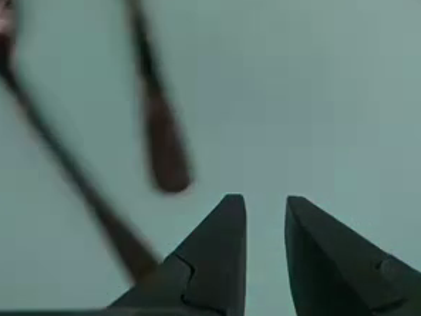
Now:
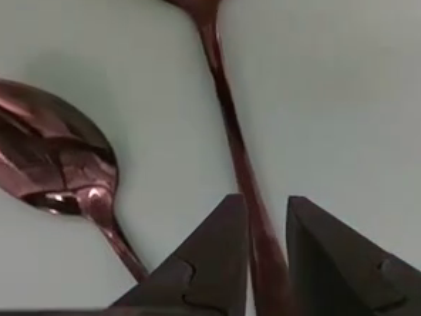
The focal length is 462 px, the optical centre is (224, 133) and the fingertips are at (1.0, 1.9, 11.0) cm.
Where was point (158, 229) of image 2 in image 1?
[58, 84]
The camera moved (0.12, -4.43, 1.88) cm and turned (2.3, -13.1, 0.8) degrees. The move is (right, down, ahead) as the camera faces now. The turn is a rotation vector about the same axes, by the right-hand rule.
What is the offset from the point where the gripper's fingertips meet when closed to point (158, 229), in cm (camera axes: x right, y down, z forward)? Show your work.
In image 1: (58, 84)
Lens distortion: small
Corrected for the turn = (58, 84) rotated by (-2.3, 13.1, -0.8) degrees = (170, 106)
Shift in y = 106 - 229 = -123 px
Pixels from centre = 106 - 133 = -27 px
Depth = (focal length * move down - pixels from centre * move ahead) / shift = (462 * (-4.43) - (-27) * 1.88) / (-123) = (-2046.66 - (-50.76)) / (-123) = -1995.9 / (-123) = 16.2 cm
Right of the camera = (x - centre x) * depth / focal length = (158 - 224) * 16.2 / 462 = -2.3 cm
Down from the camera = (y - centre y) * depth / focal length = (229 - 133) * 16.2 / 462 = 3.4 cm
From the fingertips = (right, down, depth) - fingertips = (-2.3, 3.4, 16.2) - (1.0, 1.9, 11.0) = (-3.3, 1.5, 5.2) cm
Between the fingers? no
